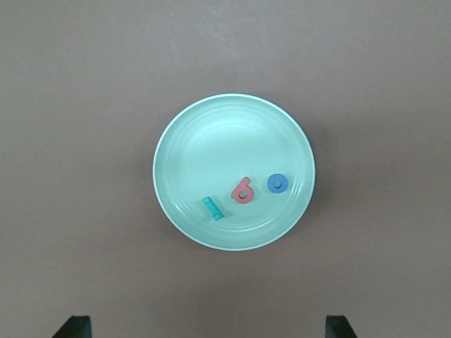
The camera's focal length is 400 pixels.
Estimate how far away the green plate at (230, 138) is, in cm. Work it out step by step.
Physical size ≈ 19.9 cm
Edge pixels: (153, 172), (315, 172)
Apparent size = 315 - 153 = 162 px
Depth = focal length × physical size / apparent size = 400 × 19.9 / 162 = 49.1 cm
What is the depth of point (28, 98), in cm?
49.5
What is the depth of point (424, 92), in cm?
48.0
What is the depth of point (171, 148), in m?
0.493
